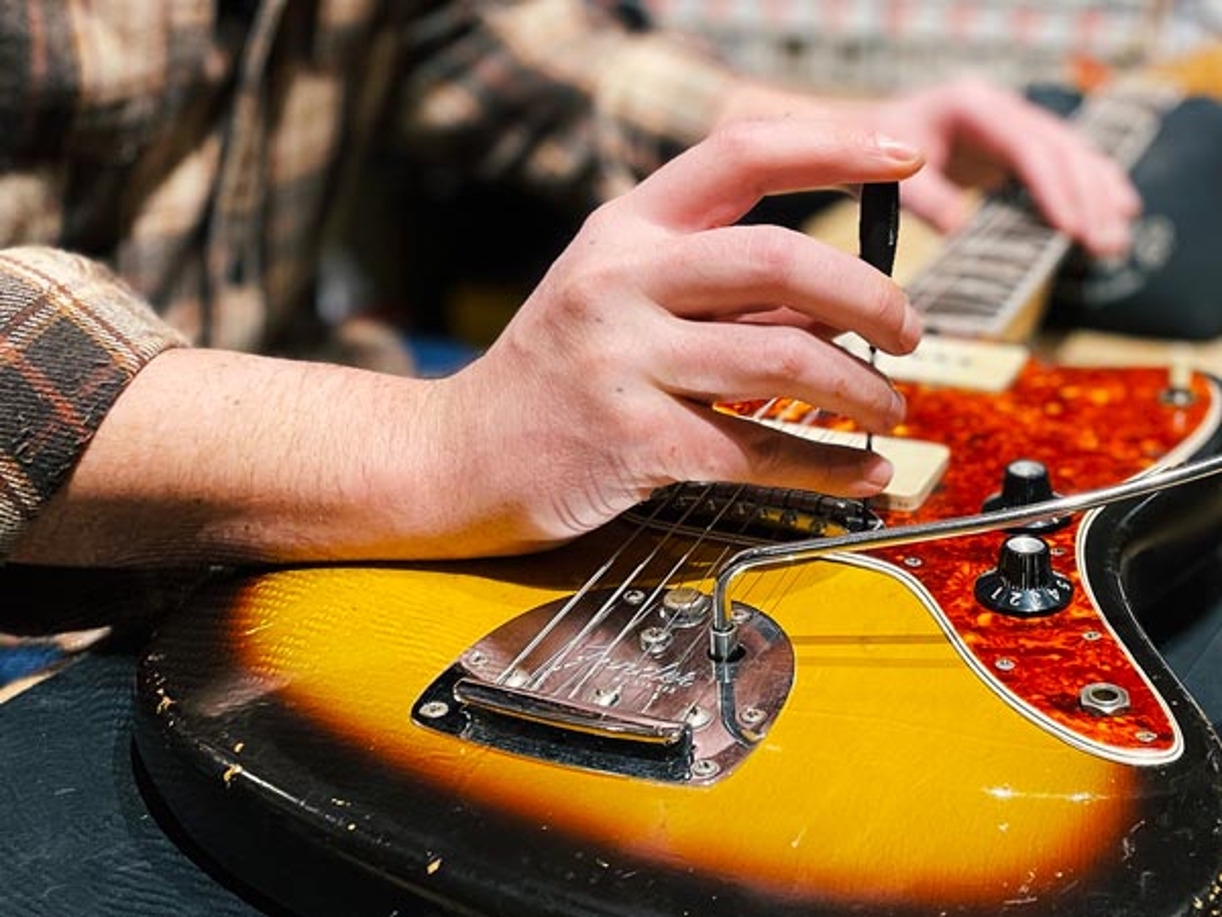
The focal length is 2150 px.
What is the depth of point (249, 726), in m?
0.579
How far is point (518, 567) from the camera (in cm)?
65.1
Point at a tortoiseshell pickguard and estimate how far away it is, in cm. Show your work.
Location: (1074, 459)
Opposite edges: (1013, 386), (1090, 748)
Size in pixels = √((1090 − 1013)² + (748 − 386)²) = 370 px
Actual size ≈ 12.3 cm
Distance = focal length × actual size / size in pixels = 2150 × 12.3 / 370 = 71.5 cm
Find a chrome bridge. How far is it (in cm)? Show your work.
Location: (620, 687)
Opposite edges: (416, 704), (791, 679)
Size in pixels = √((791 − 416)² + (704 − 679)²) = 376 px
Actual size ≈ 10.3 cm
Distance = focal length × actual size / size in pixels = 2150 × 10.3 / 376 = 58.9 cm
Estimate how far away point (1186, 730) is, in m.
0.567
